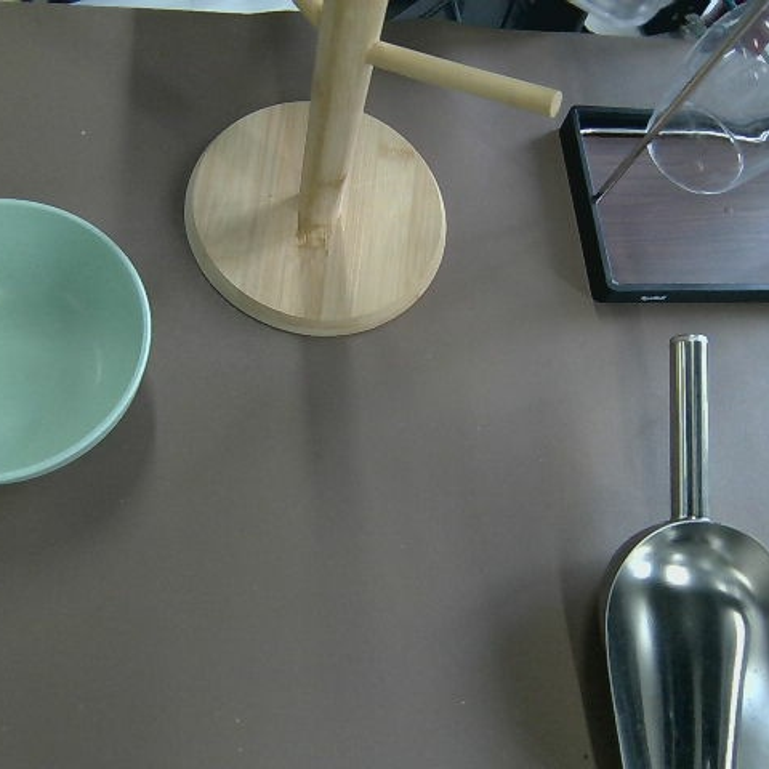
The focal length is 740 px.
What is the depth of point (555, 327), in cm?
43.1
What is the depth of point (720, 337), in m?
0.448
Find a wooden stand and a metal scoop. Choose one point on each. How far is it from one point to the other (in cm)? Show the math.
Wooden stand: at (314, 209), depth ~ 39.9 cm
Metal scoop: at (699, 599), depth ~ 36.2 cm
Difference in the image plane ~ 27.6 cm
Depth difference = 39.9 - 36.2 = 3.7 cm
Straight-line distance = sqrt(difference in the image plane**2 + depth difference**2) = sqrt(27.6**2 + 3.7**2) = 27.8 cm
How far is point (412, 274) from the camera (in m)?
0.416
